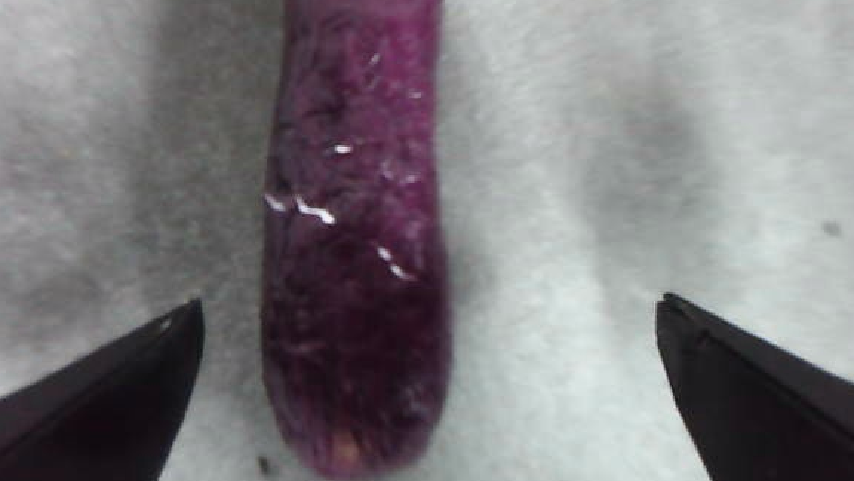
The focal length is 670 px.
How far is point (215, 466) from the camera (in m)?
0.158
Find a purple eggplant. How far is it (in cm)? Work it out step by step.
Position in the image: (356, 312)
Edges: (270, 152), (433, 152)
Span in pixels = 433 - 270 = 163 px
True span ~ 3.3 cm
Depth = focal length * true span / span in pixels = 670 * 3.3 / 163 = 13.6 cm
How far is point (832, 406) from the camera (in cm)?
8.8
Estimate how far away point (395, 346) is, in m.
0.125
